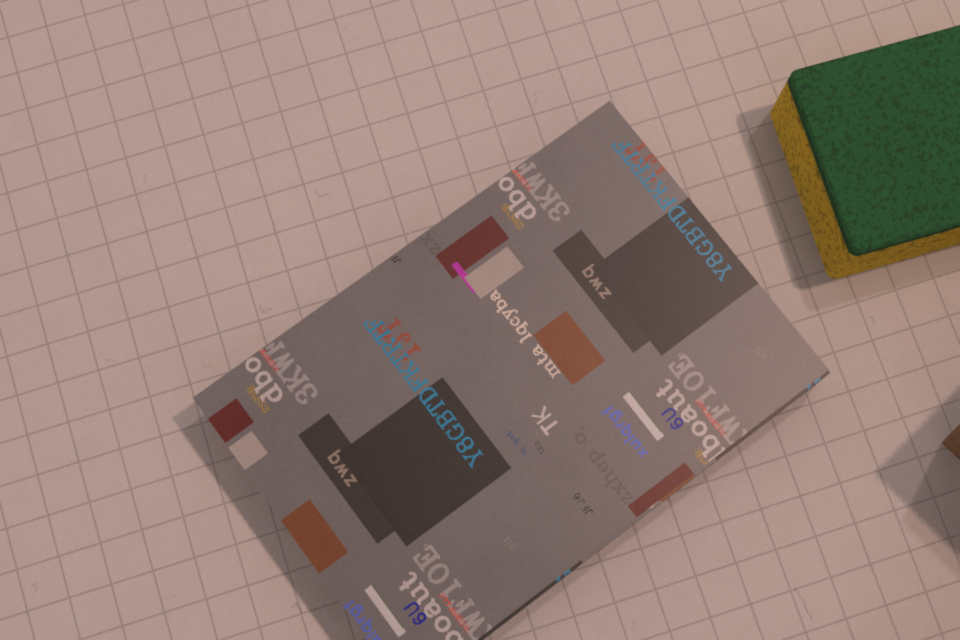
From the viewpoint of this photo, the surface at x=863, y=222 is 51.7 cm away.
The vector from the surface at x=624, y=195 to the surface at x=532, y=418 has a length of 8.6 cm.
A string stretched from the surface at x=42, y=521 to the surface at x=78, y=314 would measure 7.4 cm.
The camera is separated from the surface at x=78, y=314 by 54.4 cm.
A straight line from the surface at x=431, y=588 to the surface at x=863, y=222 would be 19.1 cm long.
